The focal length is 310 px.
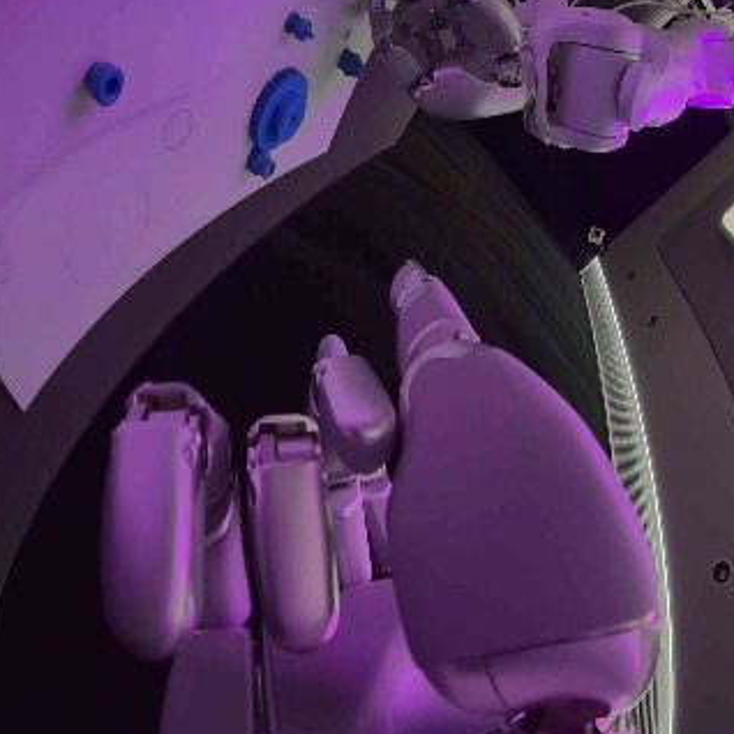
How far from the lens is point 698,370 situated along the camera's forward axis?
3.319 ft

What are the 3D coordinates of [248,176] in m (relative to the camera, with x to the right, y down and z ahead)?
(-0.115, -0.142, 0.267)

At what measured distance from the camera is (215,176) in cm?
22.4

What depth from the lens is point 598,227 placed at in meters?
2.13

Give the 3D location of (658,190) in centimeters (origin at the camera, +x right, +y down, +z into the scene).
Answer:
(259.0, -139.8, 185.9)

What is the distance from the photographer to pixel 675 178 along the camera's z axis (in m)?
1.77

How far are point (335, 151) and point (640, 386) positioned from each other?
1.84 m

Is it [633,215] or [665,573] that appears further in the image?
[633,215]

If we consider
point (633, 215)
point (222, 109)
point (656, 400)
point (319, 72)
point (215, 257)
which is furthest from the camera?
point (633, 215)

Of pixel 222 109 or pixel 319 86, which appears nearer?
pixel 222 109

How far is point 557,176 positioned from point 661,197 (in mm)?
1117

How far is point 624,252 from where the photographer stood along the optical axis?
197.4cm

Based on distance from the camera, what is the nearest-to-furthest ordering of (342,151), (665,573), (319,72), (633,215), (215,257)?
(319,72)
(215,257)
(342,151)
(665,573)
(633,215)

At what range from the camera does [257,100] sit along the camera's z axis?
20.6 cm

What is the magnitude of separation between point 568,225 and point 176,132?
2.87 meters

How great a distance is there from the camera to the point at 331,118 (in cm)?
33.9

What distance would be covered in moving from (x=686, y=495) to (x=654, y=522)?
0.18 m

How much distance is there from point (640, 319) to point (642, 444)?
823mm

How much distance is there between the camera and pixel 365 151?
560 mm

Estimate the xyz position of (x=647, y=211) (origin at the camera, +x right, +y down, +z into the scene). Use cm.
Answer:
(248.5, -122.7, 195.3)

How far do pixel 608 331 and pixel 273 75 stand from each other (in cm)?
234.4

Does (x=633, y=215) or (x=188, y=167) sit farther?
(x=633, y=215)

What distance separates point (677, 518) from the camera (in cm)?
80.4
